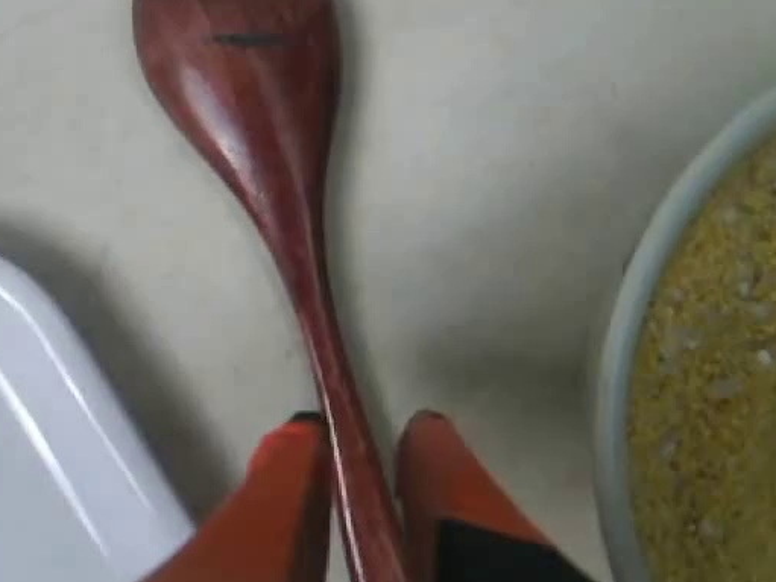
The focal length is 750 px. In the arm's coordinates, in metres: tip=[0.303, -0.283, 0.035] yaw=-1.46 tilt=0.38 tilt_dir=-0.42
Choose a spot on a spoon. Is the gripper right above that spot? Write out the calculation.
Spoon: at (237, 41)
Spot straight below the gripper: (344, 423)
Offset right in the picture ≈ -0.021 m
Offset up in the picture ≈ 0.073 m
Picture right, in the arm's axes = (cos(yaw), sin(yaw)) = (cos(-1.46), sin(-1.46)) = (0.111, -0.994)
Picture up, in the arm's axes = (-sin(yaw), cos(yaw)) = (0.994, 0.111)
Move = offset right × picture right + offset up × picture up = -0.021 × (0.111, -0.994) + 0.073 × (0.994, 0.111) = (0.070, 0.029) m
Target = tip + move = (0.303, -0.283) + (0.070, 0.029) = (0.373, -0.254) m
Distance to move = √(0.070² + 0.029²) = 0.076 m
Lined up (within 0.02 m)? 0.076 ≥ 0.02, so no
